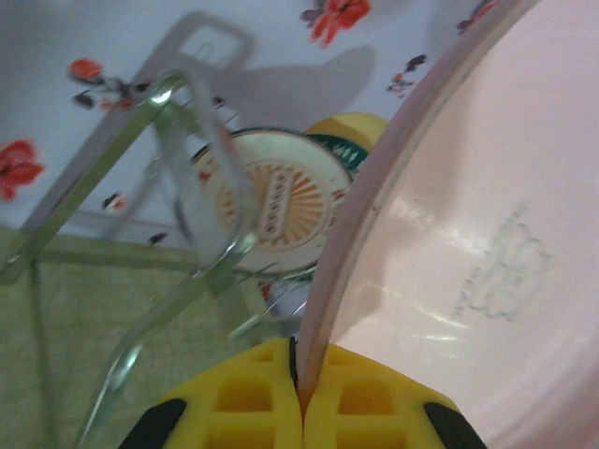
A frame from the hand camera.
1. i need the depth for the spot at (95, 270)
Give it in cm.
60.2 cm.
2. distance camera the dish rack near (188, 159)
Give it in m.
0.329 m.
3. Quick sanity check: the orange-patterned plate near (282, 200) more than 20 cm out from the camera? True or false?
True.
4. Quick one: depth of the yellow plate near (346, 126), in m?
0.448 m.
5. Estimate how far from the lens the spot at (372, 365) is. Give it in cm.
7.6 cm.
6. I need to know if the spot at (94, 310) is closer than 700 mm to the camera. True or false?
True.
